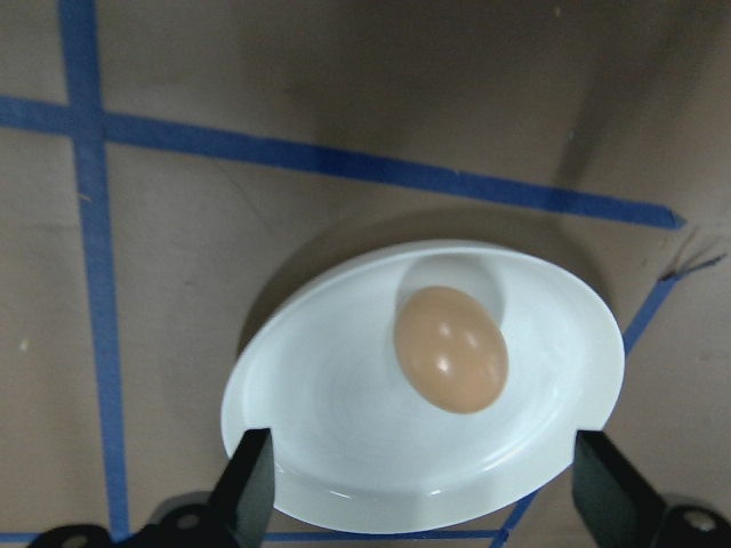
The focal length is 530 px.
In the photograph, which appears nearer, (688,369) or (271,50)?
(271,50)

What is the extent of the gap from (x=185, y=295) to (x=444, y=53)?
0.431 ft

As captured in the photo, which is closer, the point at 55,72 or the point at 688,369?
the point at 55,72

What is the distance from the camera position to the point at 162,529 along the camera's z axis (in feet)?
0.321

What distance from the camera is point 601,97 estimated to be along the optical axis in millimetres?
184

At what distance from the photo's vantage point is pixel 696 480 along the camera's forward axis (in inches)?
13.59

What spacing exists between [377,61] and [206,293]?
0.361ft

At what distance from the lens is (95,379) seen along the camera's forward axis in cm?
22.8

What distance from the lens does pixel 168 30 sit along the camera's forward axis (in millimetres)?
154

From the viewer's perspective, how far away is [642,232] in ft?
0.728

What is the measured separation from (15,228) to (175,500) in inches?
6.68

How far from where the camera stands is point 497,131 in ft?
0.613

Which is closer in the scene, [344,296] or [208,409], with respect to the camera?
[344,296]

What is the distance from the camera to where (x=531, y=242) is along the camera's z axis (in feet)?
0.712

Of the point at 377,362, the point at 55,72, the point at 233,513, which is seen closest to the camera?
the point at 233,513

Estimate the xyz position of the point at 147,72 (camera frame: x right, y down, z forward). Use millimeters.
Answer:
(-68, -61, 160)

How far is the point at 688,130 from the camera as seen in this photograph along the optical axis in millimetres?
197

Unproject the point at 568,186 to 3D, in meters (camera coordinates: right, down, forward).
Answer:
(0.076, -0.034, 0.204)

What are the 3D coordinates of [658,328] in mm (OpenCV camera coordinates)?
(140, 26, 257)

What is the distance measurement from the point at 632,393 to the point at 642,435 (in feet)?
0.139

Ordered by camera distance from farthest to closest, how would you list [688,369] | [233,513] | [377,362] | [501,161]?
1. [688,369]
2. [377,362]
3. [501,161]
4. [233,513]

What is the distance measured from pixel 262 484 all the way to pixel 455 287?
11.8 centimetres
